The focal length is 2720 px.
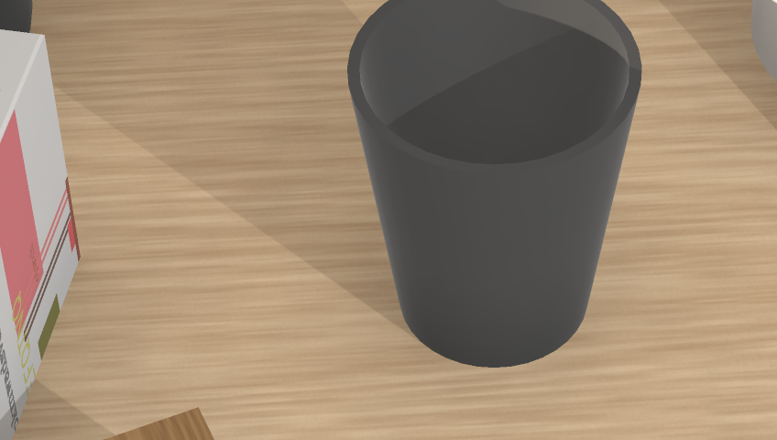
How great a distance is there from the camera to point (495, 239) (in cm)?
65.2

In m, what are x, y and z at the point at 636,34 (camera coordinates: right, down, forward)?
(0.071, -0.053, 0.782)

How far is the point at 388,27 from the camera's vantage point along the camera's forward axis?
2.202 feet

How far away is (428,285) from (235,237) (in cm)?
7.5

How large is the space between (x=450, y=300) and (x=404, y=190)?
4.1 centimetres

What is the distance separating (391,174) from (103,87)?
15.0 centimetres

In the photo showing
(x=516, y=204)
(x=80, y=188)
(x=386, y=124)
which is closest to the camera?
(x=516, y=204)

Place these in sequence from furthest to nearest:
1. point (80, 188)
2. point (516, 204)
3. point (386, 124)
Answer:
point (80, 188) → point (386, 124) → point (516, 204)

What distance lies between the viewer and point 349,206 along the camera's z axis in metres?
0.739

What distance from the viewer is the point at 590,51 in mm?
676

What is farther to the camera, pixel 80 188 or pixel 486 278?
pixel 80 188

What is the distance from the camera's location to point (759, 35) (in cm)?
77.0

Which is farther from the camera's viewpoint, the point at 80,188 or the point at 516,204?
the point at 80,188

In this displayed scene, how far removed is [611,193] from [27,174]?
0.471ft

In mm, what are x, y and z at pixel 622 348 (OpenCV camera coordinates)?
(60, 33, 702)

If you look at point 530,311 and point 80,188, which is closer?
point 530,311

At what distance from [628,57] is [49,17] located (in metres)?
0.209

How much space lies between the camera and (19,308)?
677 millimetres

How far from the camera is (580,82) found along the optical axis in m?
0.685

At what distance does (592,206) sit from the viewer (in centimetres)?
65.8

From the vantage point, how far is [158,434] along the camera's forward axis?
2.099ft

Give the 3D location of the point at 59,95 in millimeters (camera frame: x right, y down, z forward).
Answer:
(-93, -35, 771)

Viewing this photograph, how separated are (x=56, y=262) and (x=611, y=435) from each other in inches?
5.91
